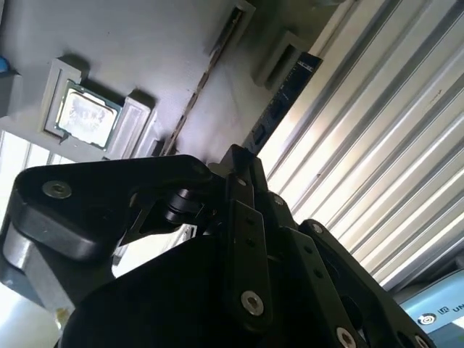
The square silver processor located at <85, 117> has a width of 3.5 centimeters.
